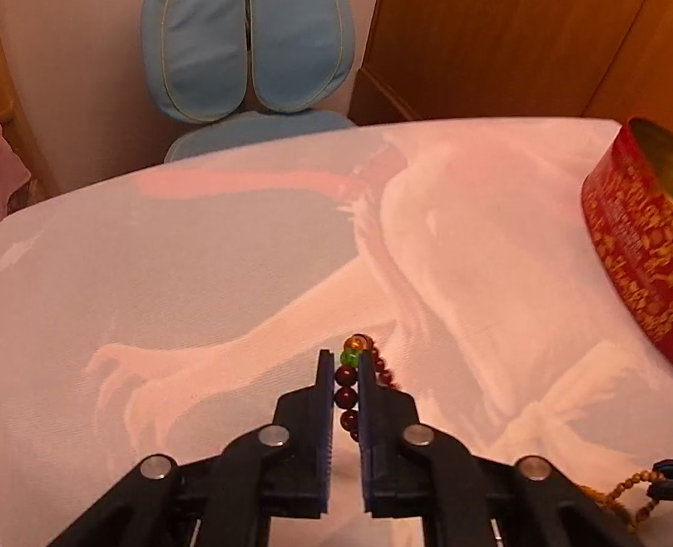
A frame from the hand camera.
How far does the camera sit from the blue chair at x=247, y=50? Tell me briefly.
I'd say 26.4 in.
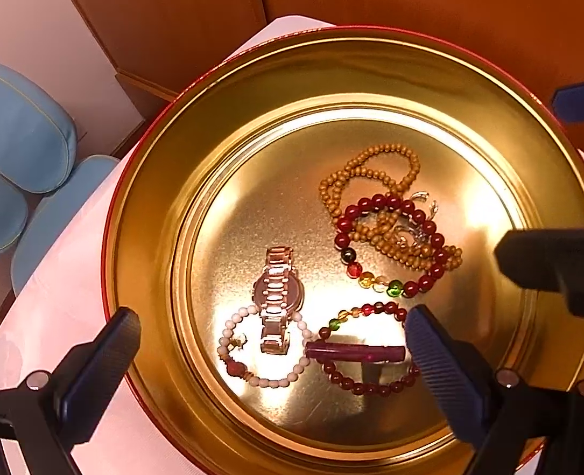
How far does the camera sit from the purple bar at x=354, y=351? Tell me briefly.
I'd say 7.2 in.
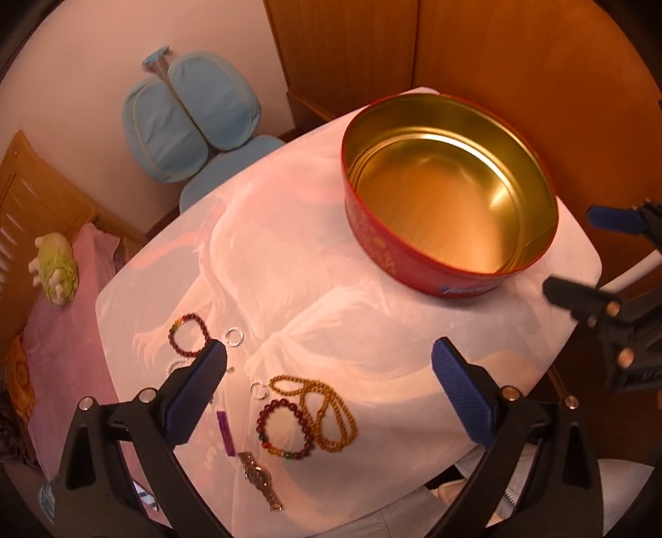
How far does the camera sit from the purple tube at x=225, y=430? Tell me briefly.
I'd say 9.5 in.
